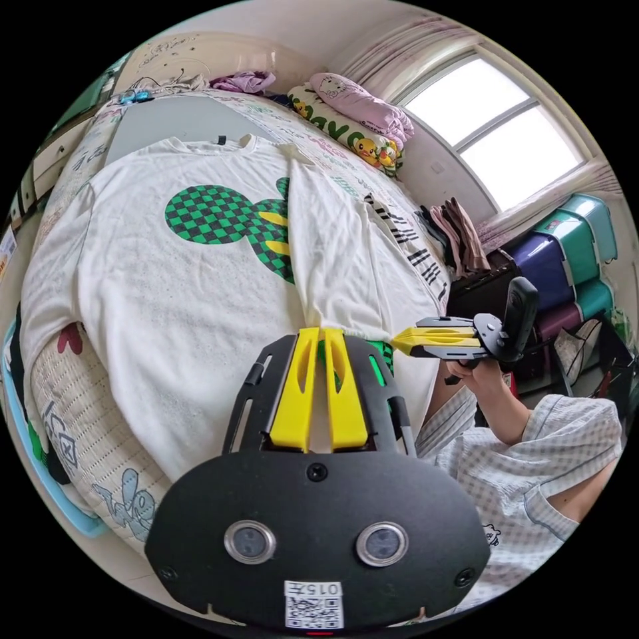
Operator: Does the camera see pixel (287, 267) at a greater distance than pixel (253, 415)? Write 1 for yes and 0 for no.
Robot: 1
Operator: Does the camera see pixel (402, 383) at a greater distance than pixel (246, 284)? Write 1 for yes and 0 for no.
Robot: 1
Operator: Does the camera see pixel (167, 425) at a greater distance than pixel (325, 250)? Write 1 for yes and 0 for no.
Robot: 0
